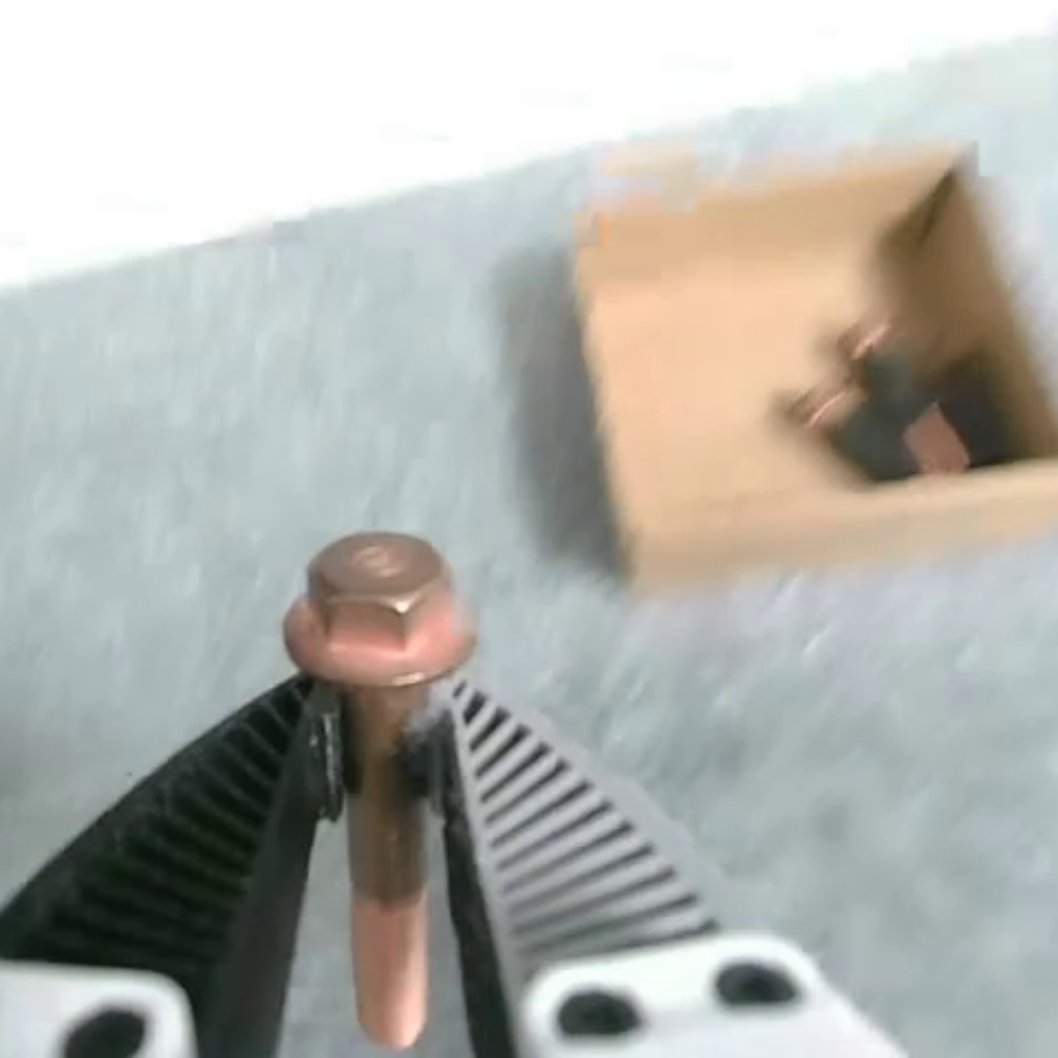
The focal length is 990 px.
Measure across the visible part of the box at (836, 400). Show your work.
Real size ≈ 15.9 cm
Endpoints: (809, 168), (855, 560)
Size in pixels = √((855 - 809)² + (560 - 168)²) = 395 px
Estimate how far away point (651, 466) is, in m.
0.409
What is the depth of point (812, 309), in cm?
43.2
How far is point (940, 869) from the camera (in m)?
0.328
